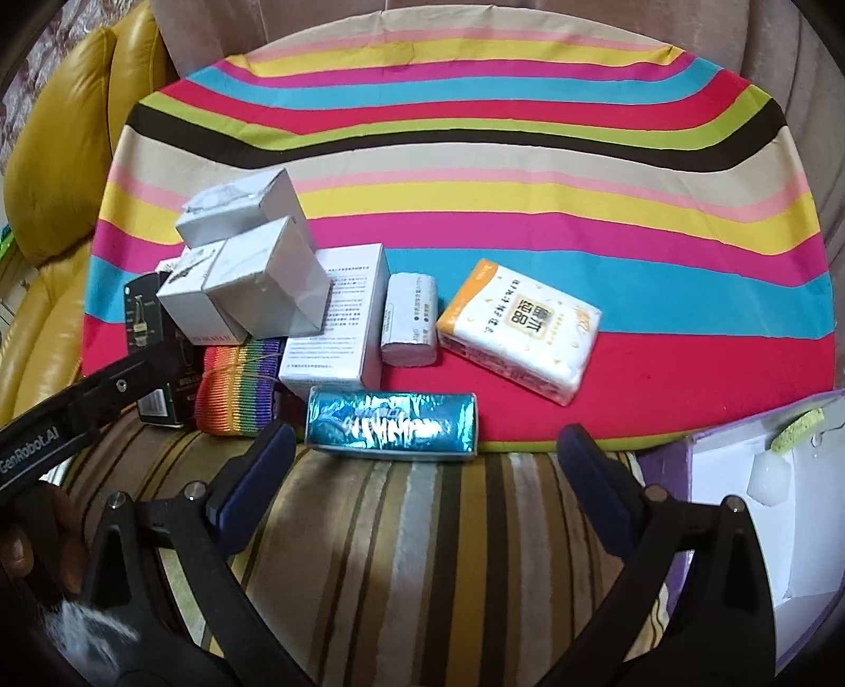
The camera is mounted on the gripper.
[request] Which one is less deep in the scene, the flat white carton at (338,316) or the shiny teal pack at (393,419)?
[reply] The shiny teal pack.
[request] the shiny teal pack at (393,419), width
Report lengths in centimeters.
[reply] Approximately 2.6 cm.
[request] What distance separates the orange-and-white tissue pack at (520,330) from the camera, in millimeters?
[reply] Approximately 146 mm.
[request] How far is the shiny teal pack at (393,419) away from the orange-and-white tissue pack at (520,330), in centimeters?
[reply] Approximately 7.0 cm.
